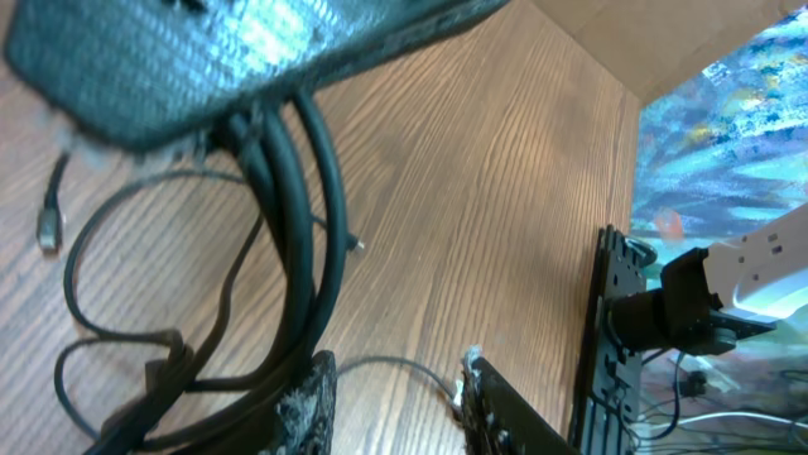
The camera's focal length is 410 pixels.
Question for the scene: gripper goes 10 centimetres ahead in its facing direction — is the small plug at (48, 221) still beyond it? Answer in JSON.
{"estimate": true}
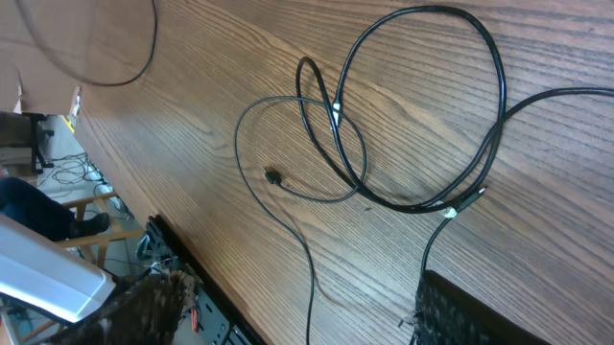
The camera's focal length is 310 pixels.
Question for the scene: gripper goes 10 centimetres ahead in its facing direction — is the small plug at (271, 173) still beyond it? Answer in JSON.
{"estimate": true}
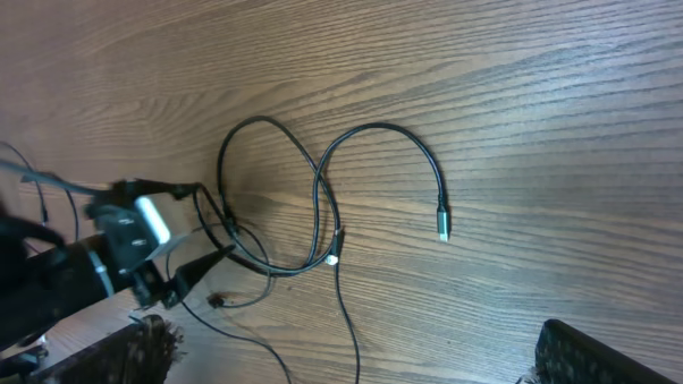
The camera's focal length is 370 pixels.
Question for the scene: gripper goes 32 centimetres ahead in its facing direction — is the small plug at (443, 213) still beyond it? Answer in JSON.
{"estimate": false}
